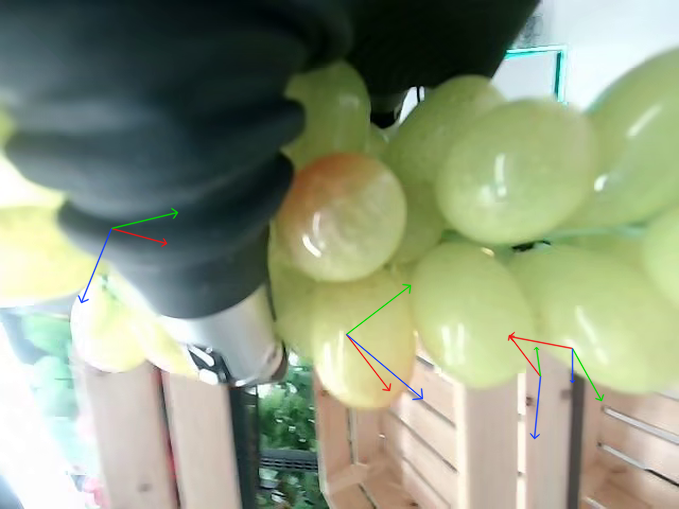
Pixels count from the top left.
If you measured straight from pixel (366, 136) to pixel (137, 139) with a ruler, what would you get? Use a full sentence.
Pixel (366, 136) and pixel (137, 139) sit about 6.0 cm from each other.
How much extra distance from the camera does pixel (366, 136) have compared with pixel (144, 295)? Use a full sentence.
The additional distance from the camera to pixel (366, 136), beyond pixel (144, 295), is 2.2 cm.
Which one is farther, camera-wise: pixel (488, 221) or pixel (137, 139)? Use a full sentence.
Of pixel (488, 221) and pixel (137, 139), the one farther from the camera is pixel (488, 221).
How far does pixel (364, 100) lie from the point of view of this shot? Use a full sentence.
Relative to the camera, pixel (364, 100) sits at a depth of 8.2 cm.
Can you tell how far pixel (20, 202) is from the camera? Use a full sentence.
The camera is separated from pixel (20, 202) by 7.4 cm.
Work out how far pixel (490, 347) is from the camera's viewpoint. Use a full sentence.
The photo places pixel (490, 347) at a depth of 7.3 cm.
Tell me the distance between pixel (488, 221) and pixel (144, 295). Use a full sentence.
The direct distance between pixel (488, 221) and pixel (144, 295) works out to 7.0 cm.
